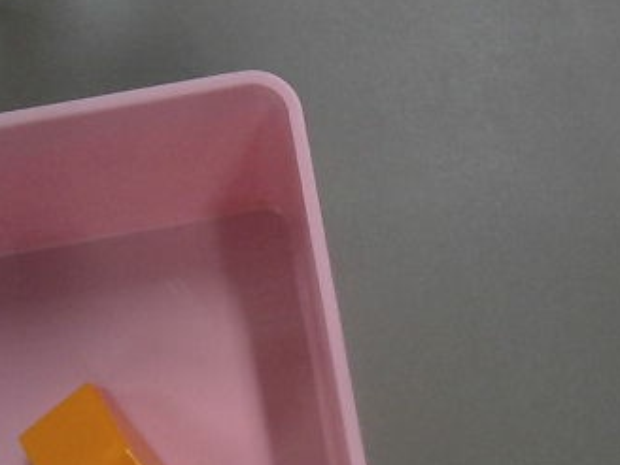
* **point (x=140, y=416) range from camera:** 33.3 centimeters
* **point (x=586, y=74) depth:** 36.5 centimeters
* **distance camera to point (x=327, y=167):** 35.9 centimeters
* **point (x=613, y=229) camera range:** 34.7 centimeters
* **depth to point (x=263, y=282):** 34.5 centimeters
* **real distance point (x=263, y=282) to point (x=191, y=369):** 4.4 centimeters
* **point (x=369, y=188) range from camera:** 35.6 centimeters
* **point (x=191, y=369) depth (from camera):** 33.7 centimeters
